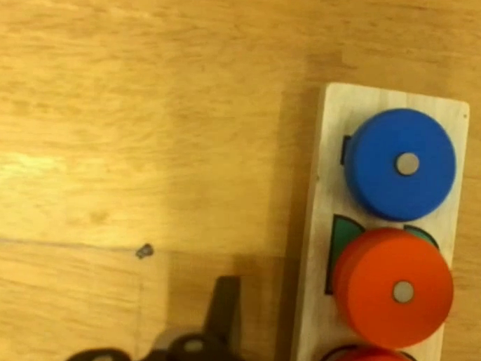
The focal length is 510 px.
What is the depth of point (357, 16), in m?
0.185
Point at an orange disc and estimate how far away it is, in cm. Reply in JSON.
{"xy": [393, 284], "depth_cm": 15.3}
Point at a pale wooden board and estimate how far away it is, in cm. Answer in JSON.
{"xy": [353, 101], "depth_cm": 16.6}
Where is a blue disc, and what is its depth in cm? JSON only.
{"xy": [400, 196], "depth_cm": 15.6}
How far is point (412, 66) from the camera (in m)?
0.190
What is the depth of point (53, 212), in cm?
17.4
